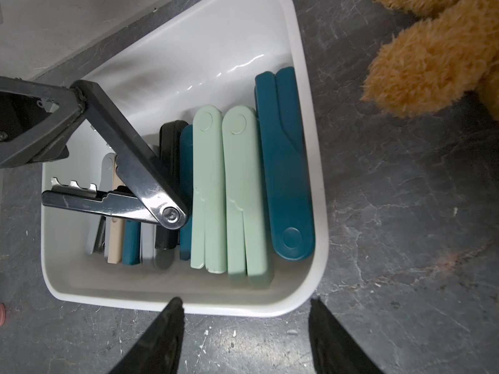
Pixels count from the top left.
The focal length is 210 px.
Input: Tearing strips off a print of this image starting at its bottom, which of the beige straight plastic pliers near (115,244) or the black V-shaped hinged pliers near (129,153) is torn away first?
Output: The beige straight plastic pliers
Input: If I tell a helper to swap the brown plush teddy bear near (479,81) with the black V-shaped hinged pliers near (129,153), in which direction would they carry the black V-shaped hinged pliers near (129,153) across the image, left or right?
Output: Right
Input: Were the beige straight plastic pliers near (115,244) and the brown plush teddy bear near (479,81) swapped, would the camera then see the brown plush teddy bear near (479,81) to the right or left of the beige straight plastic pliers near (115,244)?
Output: Left
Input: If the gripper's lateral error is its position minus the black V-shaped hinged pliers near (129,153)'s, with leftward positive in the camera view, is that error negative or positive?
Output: Negative
